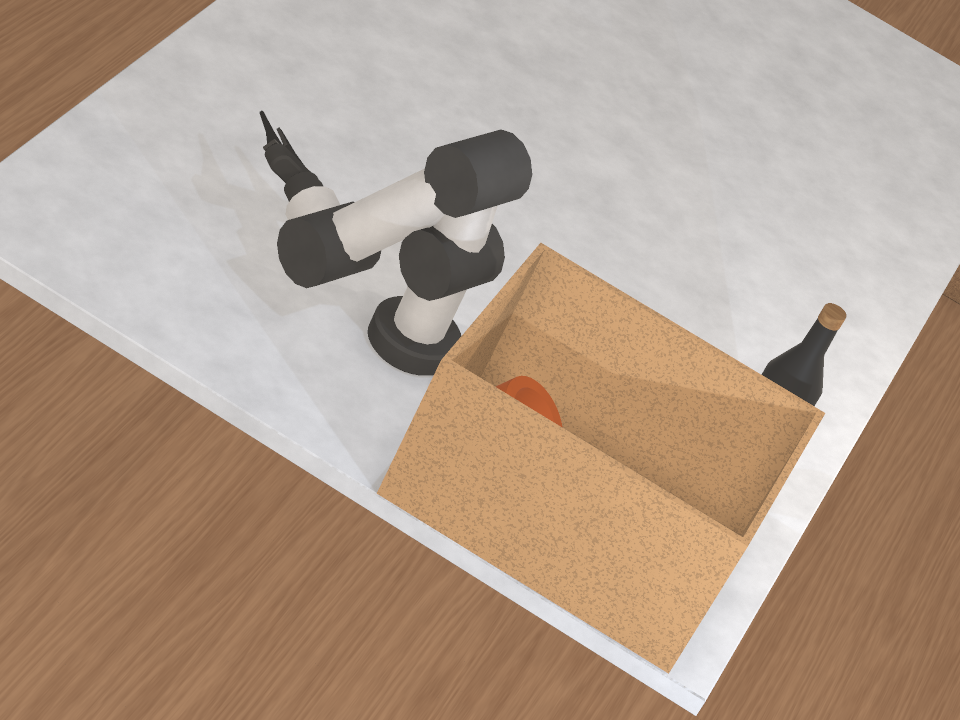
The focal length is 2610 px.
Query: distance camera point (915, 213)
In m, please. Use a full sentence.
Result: Point (915, 213) sits 4.0 metres from the camera.
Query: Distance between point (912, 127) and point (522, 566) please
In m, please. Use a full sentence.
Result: Going straight from point (912, 127) to point (522, 566) covers 1.4 metres.
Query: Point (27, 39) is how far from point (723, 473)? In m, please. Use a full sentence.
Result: The direct distance between point (723, 473) and point (27, 39) works out to 2.3 metres.
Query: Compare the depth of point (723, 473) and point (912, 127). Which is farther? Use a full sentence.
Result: Seen from the camera, of point (723, 473) and point (912, 127) the further one is point (912, 127).
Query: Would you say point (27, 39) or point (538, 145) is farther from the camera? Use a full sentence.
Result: Between point (27, 39) and point (538, 145), the one lying at greater depth is point (27, 39).
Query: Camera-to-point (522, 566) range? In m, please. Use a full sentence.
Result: Relative to the camera, point (522, 566) sits at a depth of 3.0 metres.
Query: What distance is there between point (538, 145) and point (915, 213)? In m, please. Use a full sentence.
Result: Between point (538, 145) and point (915, 213), the distance is 0.6 metres.
